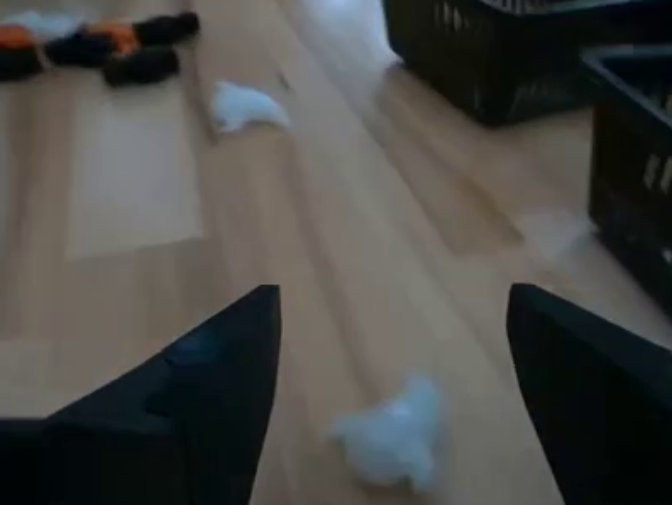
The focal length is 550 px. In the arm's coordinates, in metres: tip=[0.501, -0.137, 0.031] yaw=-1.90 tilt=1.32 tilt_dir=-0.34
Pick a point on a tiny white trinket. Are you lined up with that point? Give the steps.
Tiny white trinket: at (390, 434)
Where the gripper would land, going straight down: (380, 402)
Error right in the image ≈ 0.002 m
Error up in the image ≈ -0.008 m
Image right, in the arm's axes = (cos(yaw), sin(yaw)) = (cos(-1.90), sin(-1.90)) = (-0.323, -0.946)
Image up, in the arm's axes = (-sin(yaw), cos(yaw)) = (0.946, -0.323)
Move = error right × image right + error up × image up = 0.002 × (-0.323, -0.946) + (-0.008) × (0.946, -0.323) = (-0.008, 0.001) m
Goal = tip + move = (0.501, -0.137) + (-0.008, 0.001) = (0.493, -0.136) m
Length of the move = √((-0.008)² + 0.001²) = 0.008 m
Lined up (within 0.02 m)? 0.008 < 0.02, so yes
